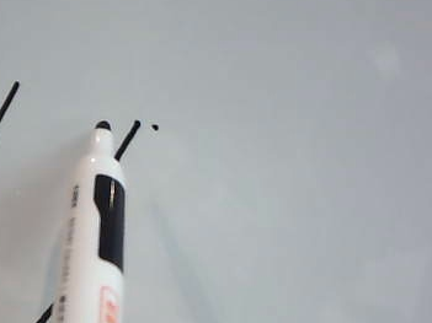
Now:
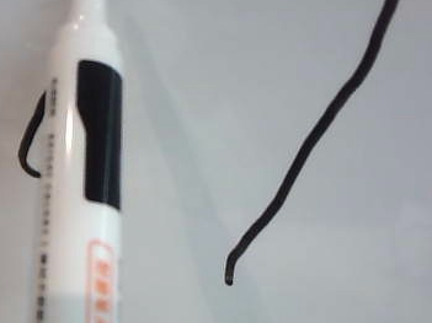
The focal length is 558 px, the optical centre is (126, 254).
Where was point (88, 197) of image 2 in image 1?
moved
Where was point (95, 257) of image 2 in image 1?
moved
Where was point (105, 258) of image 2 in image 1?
moved
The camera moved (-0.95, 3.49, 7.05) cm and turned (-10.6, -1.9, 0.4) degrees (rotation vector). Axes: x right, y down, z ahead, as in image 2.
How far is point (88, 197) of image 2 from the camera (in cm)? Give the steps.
Same point in image 1: it moved, so can't triangulate
Depth by eye ≈ 9.9 cm
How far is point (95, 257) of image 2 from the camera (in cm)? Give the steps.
Same point in image 1: it moved, so can't triangulate
Depth by eye ≈ 9.7 cm
